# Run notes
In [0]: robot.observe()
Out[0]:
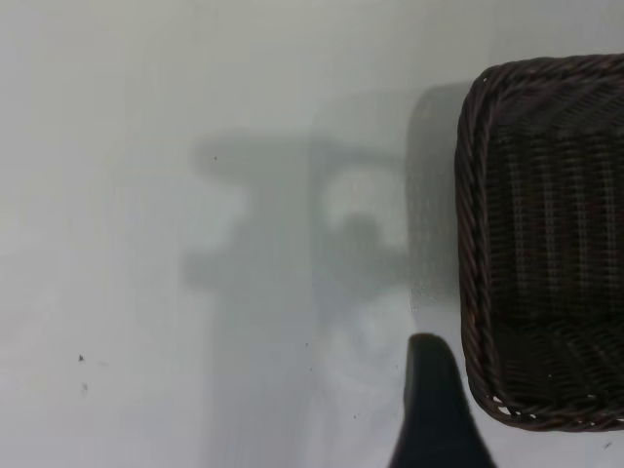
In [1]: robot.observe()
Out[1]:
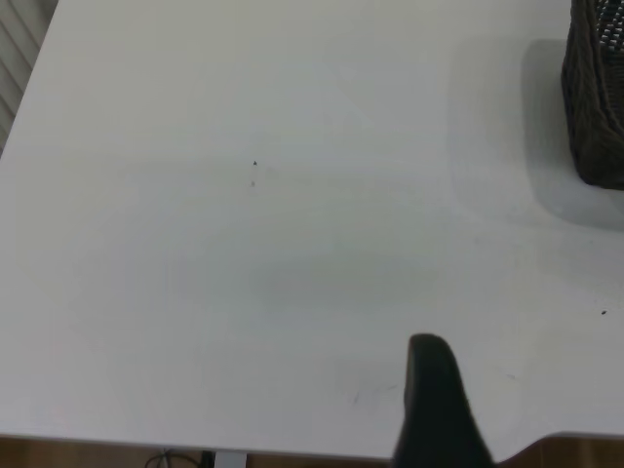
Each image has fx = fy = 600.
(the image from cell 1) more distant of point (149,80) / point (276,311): point (149,80)
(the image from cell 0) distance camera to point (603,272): 411 mm
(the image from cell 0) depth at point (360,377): 423 mm
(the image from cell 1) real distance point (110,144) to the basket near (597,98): 384 mm
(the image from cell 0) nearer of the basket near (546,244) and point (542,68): point (542,68)
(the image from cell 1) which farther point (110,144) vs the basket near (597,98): point (110,144)
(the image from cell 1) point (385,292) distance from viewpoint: 456 mm
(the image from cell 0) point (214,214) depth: 413 mm
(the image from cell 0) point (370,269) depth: 420 mm
